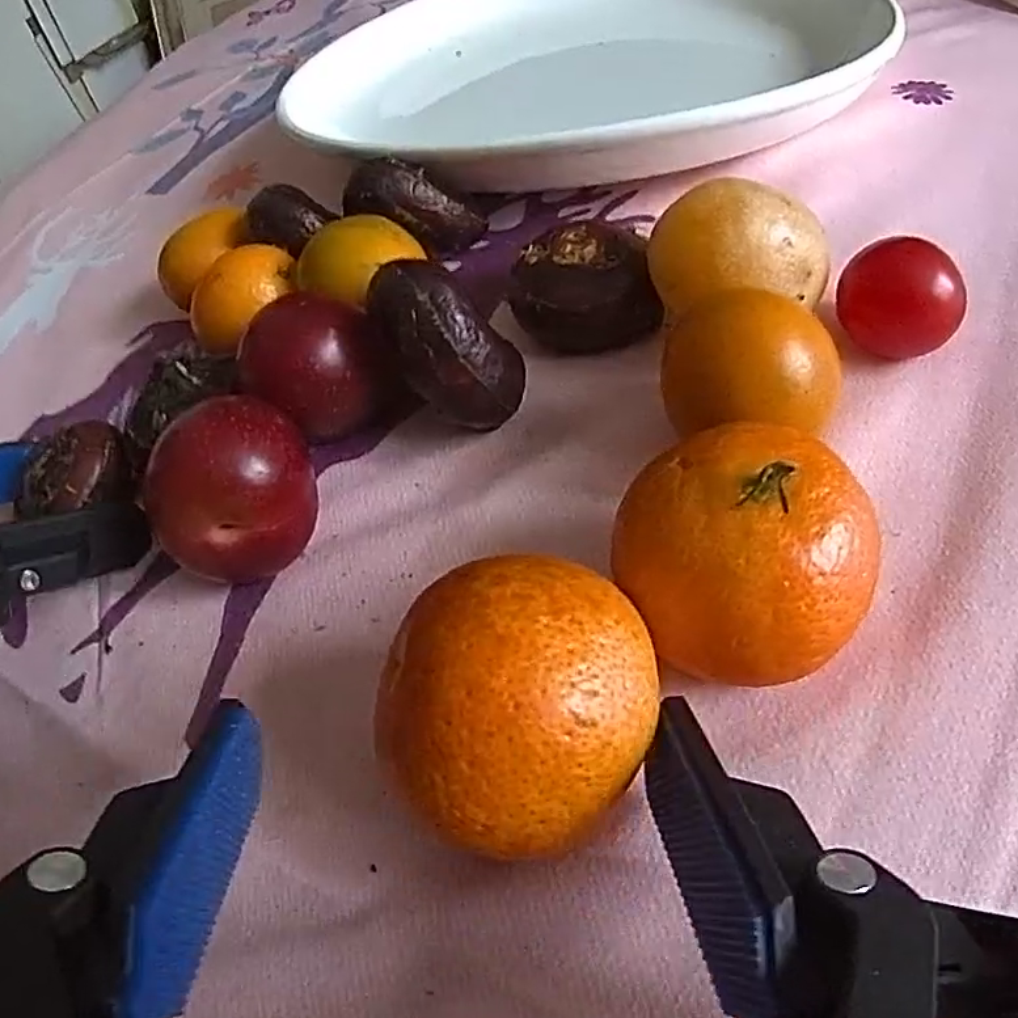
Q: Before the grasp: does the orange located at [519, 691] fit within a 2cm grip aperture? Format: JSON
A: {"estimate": false}
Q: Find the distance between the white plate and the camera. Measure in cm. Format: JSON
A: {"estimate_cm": 30.5}
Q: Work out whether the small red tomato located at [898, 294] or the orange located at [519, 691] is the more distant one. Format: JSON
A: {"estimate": "small red tomato"}
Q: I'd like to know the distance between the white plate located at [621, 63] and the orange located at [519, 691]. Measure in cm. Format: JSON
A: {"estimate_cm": 30.2}
